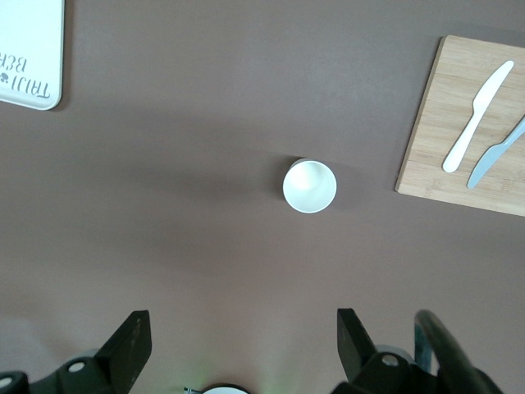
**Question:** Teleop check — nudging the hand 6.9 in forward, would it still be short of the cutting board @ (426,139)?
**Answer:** Yes

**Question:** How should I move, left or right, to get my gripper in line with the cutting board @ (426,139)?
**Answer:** Right

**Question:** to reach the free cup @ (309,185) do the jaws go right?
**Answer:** Yes

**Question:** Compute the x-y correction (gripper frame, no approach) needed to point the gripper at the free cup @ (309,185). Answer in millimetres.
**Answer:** Right by 88 mm, up by 38 mm

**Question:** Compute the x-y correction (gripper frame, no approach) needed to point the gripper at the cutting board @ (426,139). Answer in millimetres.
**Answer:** Right by 266 mm, up by 113 mm

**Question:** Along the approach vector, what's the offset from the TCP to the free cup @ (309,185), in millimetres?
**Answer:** 361 mm

